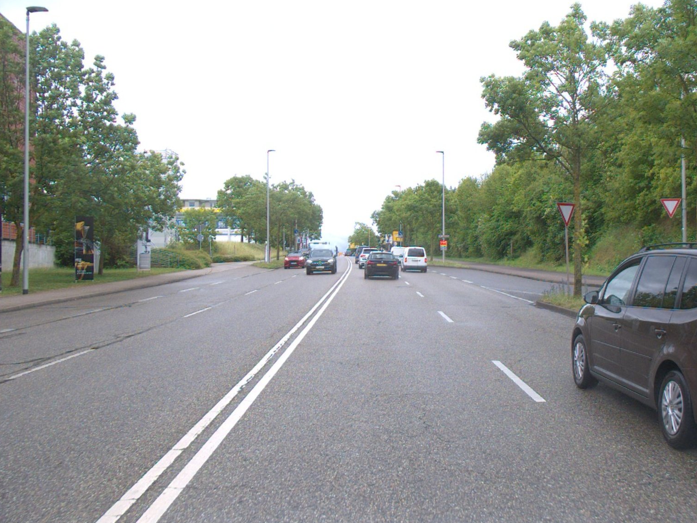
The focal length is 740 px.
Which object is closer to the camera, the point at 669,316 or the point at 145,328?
the point at 669,316

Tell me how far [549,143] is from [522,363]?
37.1ft

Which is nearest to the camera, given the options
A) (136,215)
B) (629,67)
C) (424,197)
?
(629,67)

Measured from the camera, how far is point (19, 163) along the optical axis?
30.0m

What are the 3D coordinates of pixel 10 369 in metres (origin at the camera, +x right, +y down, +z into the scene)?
(-4.87, 1.48, 11.04)

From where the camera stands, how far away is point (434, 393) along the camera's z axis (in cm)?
823

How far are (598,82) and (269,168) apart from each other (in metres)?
51.7

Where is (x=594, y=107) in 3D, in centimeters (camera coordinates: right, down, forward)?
(745, -444, 2202)

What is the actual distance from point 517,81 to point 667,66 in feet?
26.2

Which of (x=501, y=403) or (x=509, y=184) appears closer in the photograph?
(x=501, y=403)

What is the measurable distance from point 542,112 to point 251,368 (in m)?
12.5

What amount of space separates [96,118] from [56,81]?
4544 mm

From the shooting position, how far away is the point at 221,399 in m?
8.00

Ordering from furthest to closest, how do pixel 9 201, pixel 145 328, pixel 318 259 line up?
pixel 318 259
pixel 9 201
pixel 145 328

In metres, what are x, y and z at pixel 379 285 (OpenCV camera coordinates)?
(1.39, 1.02, 32.59)

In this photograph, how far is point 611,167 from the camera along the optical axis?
39909 millimetres

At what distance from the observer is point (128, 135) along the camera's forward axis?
3440cm

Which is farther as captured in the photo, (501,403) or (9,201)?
(9,201)

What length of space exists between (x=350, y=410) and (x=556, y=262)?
139 ft

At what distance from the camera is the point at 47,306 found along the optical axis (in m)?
25.3

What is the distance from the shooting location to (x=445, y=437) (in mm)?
6368

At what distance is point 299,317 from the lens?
17.7 m

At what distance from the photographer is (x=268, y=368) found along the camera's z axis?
33.1 feet
